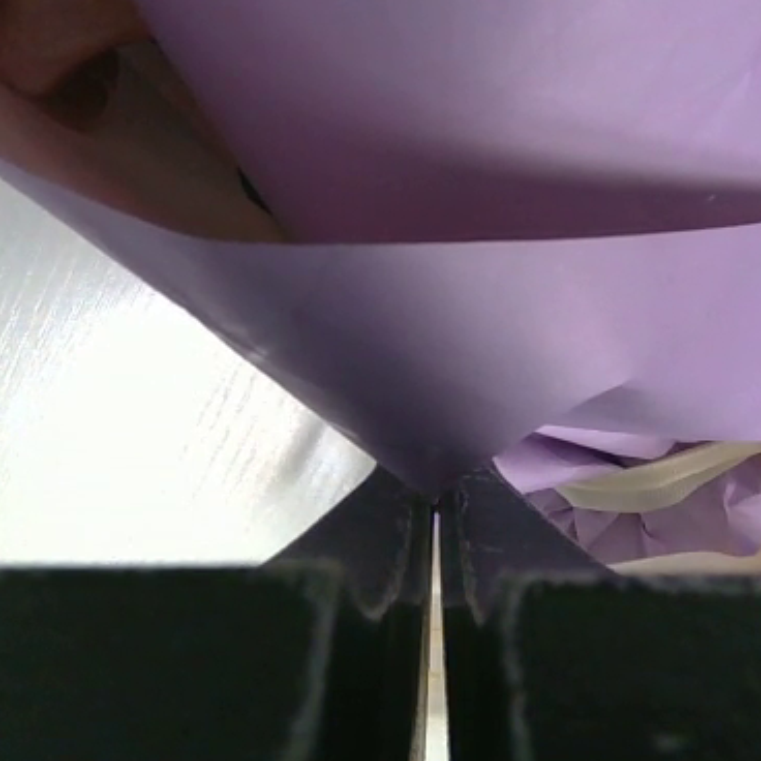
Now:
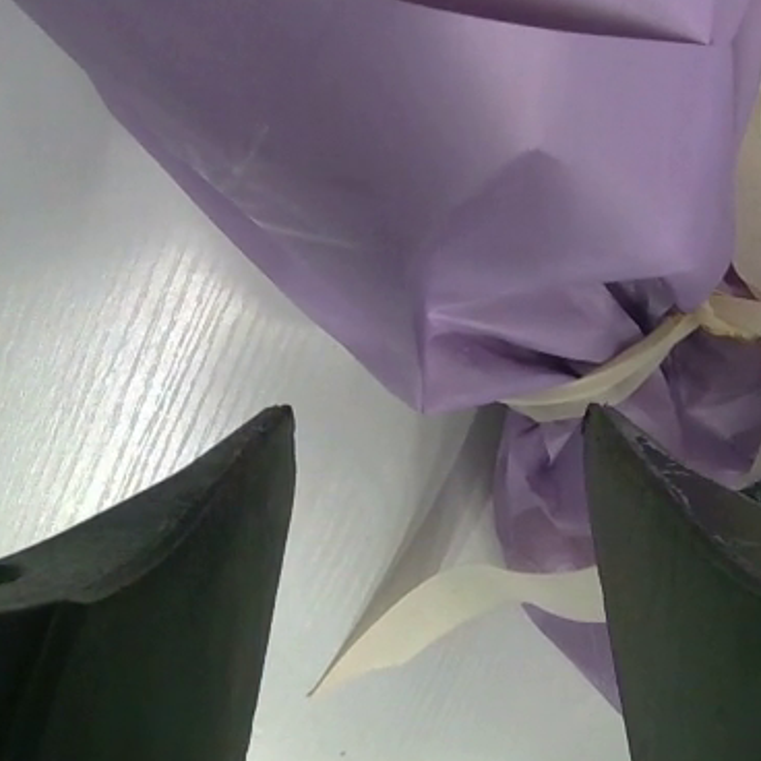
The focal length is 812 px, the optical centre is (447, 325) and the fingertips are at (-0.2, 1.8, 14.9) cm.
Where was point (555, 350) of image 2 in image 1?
[603, 447]
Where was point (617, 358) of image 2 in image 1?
[668, 457]
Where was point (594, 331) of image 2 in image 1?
[647, 437]
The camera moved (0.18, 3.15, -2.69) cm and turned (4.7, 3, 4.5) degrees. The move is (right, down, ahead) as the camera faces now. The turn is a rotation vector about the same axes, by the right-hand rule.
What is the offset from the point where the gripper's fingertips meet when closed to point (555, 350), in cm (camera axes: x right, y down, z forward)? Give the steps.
Same point in image 1: (603, 447)
Lens distortion: small
Corrected for the turn = (603, 447) rotated by (-4.7, -3, -4.5) degrees = (573, 504)
Shift in y = 504 - 350 = 154 px
Pixels from centre = 504 - 325 = 179 px
Depth = (focal length * move down - pixels from centre * move ahead) / shift = (812 * 3.15 - 179 * (-2.69)) / 154 = (2557.8 - (-481.51)) / 154 = 3039.31 / 154 = 19.7 cm
Right of the camera = (x - centre x) * depth / focal length = (555 - 447) * 19.7 / 812 = 2.6 cm
Down from the camera = (y - centre y) * depth / focal length = (350 - 325) * 19.7 / 812 = 0.6 cm
Offset = (right, down, depth) - fingertips = (2.6, 0.6, 19.7) - (-0.2, 1.8, 14.9) = (2.8, -1.2, 4.8) cm
Between the fingers? no
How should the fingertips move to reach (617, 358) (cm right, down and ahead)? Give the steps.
Same point in image 1: (668, 457)
Lens distortion: small
Corrected for the turn = (668, 457) rotated by (-4.7, -3, -4.5) degrees = (638, 508)
Shift in y = 508 - 358 = 150 px
Pixels from centre = 508 - 325 = 183 px
Depth = (focal length * move down - pixels from centre * move ahead) / shift = (812 * 3.15 - 183 * (-2.69)) / 150 = (2557.8 - (-492.27)) / 150 = 3050.07 / 150 = 20.3 cm
Right of the camera = (x - centre x) * depth / focal length = (617 - 447) * 20.3 / 812 = 4.2 cm
Down from the camera = (y - centre y) * depth / focal length = (358 - 325) * 20.3 / 812 = 0.8 cm
Offset = (right, down, depth) - fingertips = (4.2, 0.8, 20.3) - (-0.2, 1.8, 14.9) = (4.4, -1.0, 5.4) cm
Between the fingers? no
